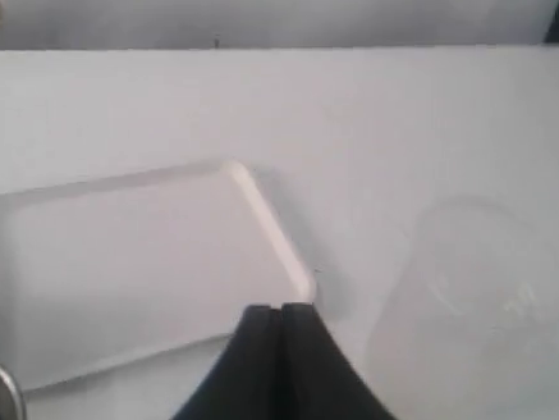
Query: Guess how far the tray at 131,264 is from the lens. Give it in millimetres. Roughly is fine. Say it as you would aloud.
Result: Five hundred eight millimetres
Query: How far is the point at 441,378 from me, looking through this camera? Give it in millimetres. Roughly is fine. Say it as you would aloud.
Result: Four hundred eighty millimetres
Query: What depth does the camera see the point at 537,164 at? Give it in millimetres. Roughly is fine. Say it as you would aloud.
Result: Six hundred ninety-seven millimetres
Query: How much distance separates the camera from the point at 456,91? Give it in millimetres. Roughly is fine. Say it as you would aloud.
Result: Seven hundred seventy-five millimetres
